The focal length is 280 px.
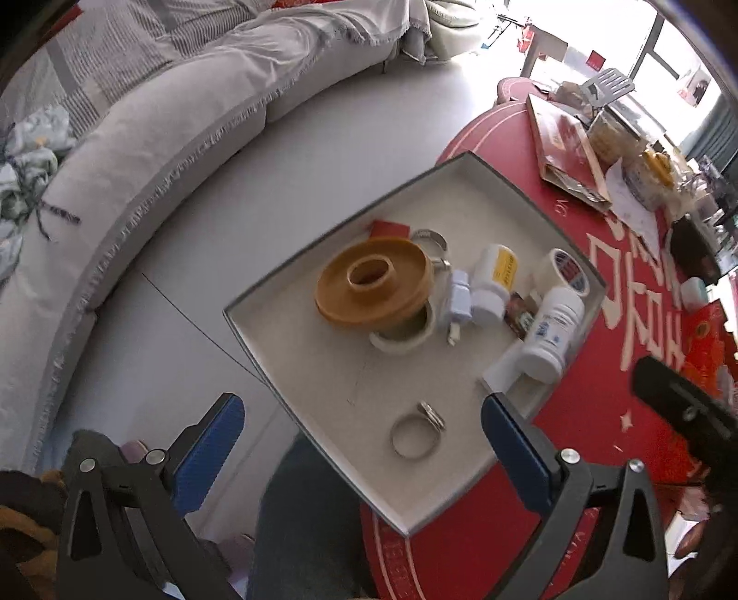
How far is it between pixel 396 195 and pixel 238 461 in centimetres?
67.6

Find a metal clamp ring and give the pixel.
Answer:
(415, 434)

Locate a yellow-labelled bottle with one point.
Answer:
[496,277]

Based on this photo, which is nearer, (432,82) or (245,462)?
(245,462)

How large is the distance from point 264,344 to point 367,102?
4.252 feet

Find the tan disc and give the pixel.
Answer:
(374, 282)

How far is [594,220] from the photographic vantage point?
0.917ft

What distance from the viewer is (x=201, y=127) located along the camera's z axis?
0.503 meters

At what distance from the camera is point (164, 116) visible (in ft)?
1.350

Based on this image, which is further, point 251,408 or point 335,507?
point 251,408

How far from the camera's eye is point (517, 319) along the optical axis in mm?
216

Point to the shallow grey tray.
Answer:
(461, 485)

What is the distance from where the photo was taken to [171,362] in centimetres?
65.1

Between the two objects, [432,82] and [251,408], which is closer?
[251,408]

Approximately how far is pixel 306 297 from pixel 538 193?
12.17 inches

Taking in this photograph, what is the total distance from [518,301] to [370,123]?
1.092m

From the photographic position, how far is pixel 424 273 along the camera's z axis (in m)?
0.181

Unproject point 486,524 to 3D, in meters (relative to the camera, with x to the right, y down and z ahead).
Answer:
(0.104, 0.174, 0.173)

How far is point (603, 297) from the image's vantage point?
203 millimetres

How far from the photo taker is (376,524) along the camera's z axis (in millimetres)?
176

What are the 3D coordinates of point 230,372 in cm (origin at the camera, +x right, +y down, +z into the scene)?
(-33.2, 14.2, 65.3)
